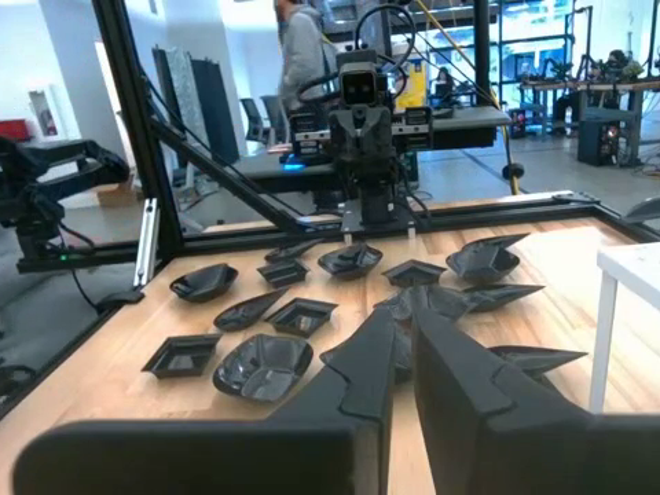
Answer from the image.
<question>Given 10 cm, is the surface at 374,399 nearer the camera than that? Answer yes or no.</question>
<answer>Yes</answer>
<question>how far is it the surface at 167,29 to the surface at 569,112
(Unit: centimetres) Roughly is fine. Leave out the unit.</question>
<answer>414</answer>
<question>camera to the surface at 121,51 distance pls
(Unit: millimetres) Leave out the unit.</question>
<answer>683</answer>
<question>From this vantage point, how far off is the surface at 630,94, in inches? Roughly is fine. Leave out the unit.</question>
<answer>164</answer>
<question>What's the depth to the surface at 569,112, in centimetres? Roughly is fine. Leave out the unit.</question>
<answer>468</answer>
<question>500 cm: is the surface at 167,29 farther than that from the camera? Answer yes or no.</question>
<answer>No</answer>
